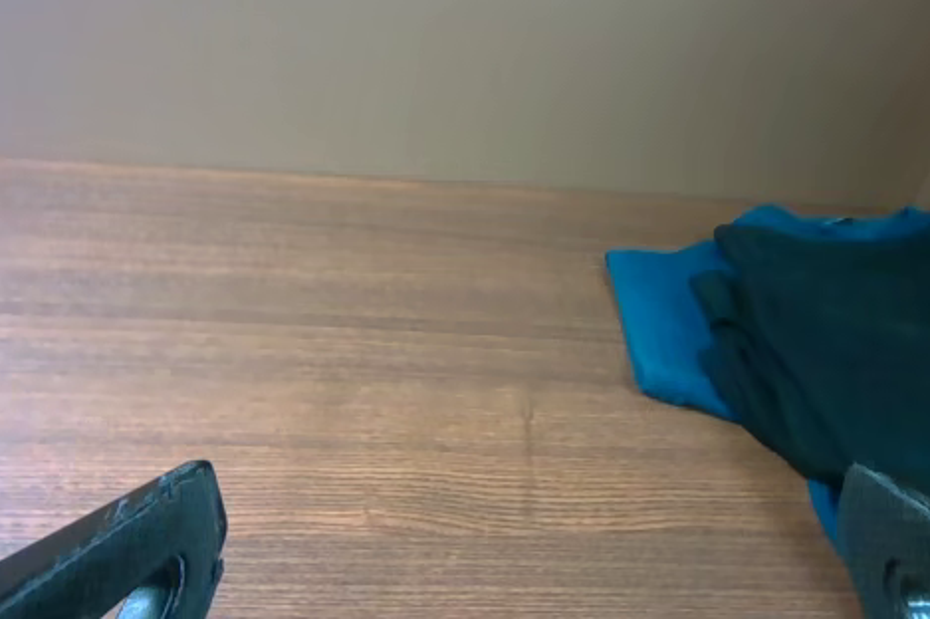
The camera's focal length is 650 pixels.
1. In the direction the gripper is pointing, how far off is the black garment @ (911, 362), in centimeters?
approximately 23.6 centimeters
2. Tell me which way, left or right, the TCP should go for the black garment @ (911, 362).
right
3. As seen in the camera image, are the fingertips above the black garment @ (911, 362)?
no
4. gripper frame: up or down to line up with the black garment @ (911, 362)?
down
